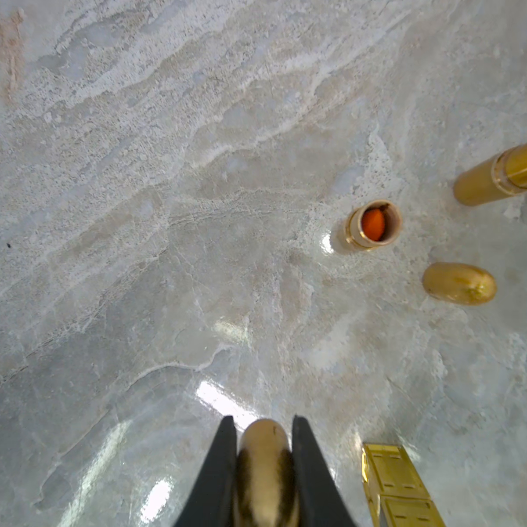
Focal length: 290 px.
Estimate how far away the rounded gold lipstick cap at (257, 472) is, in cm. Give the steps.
Physical size ≈ 1.4 cm
Opposite edges: (236, 472), (294, 472)
Apparent size = 294 - 236 = 58 px
Depth = focal length · physical size / apparent size = 290 · 1.4 / 58 = 7.0 cm
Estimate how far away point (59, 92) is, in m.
0.188
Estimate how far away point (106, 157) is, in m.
0.185
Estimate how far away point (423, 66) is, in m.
0.163
